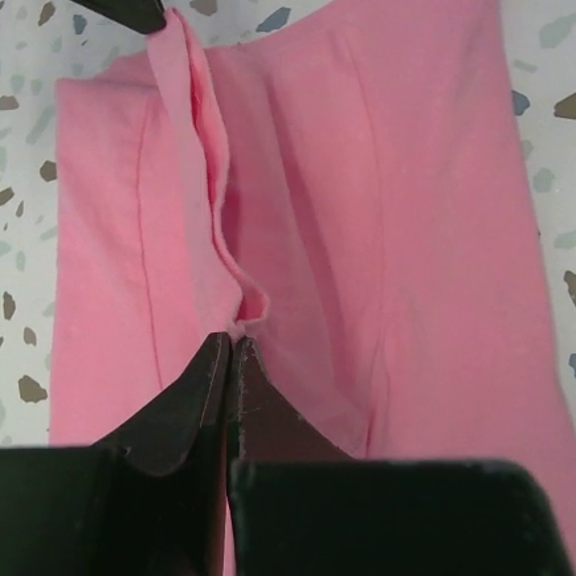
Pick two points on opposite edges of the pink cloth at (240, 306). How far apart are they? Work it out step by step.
True size ~ 25.3 cm
Edge pixels: (54, 341), (538, 252)
Size in pixels = sqrt((538 - 54)**2 + (341 - 252)**2) = 492 px
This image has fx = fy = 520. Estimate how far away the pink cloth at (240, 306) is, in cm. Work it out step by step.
Depth = focal length * true size / size in pixels = 520 * 25.3 / 492 = 26.7 cm
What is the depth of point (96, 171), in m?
0.308
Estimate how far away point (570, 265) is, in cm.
20.7
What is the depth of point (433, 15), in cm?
25.5
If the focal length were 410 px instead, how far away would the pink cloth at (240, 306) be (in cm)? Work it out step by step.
Depth = focal length * true size / size in pixels = 410 * 25.3 / 492 = 21.1 cm
